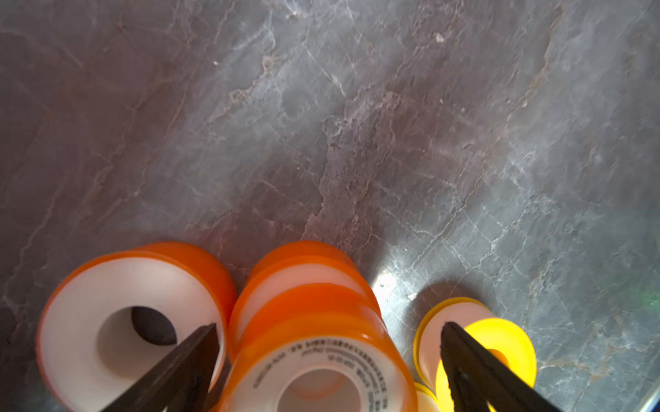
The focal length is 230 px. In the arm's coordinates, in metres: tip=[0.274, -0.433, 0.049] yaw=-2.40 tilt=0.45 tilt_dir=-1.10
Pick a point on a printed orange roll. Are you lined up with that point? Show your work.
Printed orange roll: at (314, 360)
Where the gripper would land: (327, 335)
Gap right in the image ≈ -0.007 m
Gap up in the image ≈ 0.005 m, ignoring height (the point only appears below the landing spot because of the viewpoint)
Image right, in the arm's axes = (cos(yaw), sin(yaw)) = (cos(-2.40), sin(-2.40)) = (-0.737, -0.675)
Image up, in the arm's axes = (-sin(yaw), cos(yaw)) = (0.675, -0.737)
Move = gap right × image right + gap up × image up = -0.007 × (-0.737, -0.675) + 0.005 × (0.675, -0.737) = (0.009, 0.001) m
Target = tip + move = (0.274, -0.433) + (0.009, 0.001) = (0.283, -0.432) m
Distance to move = √(0.009² + 0.001²) = 0.009 m
Lined up (within 0.02 m)? 0.009 < 0.02, so yes
